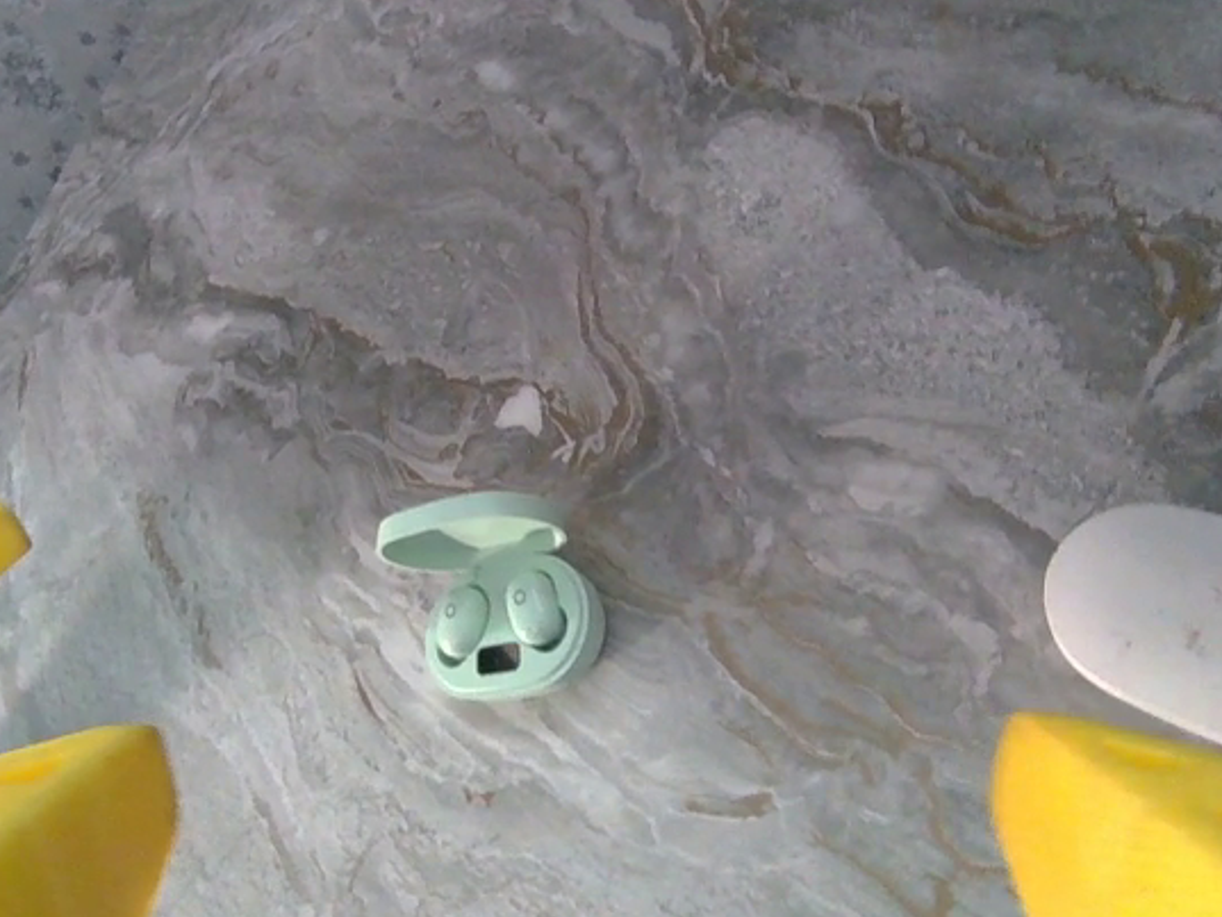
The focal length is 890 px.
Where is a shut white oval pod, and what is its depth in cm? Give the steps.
Location: (1184, 622)
Edges: (1159, 718), (1210, 512)
Size in the image = √((1210 - 1159)² + (718 - 512)²) = 212 px
Physical size ≈ 4.1 cm
Distance = focal length × physical size / size in the image = 890 × 4.1 / 212 = 17.2 cm
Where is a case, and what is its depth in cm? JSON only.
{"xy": [501, 608], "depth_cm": 26.7}
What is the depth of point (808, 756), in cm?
22.1
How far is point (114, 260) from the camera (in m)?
0.552
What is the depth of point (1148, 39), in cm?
24.3
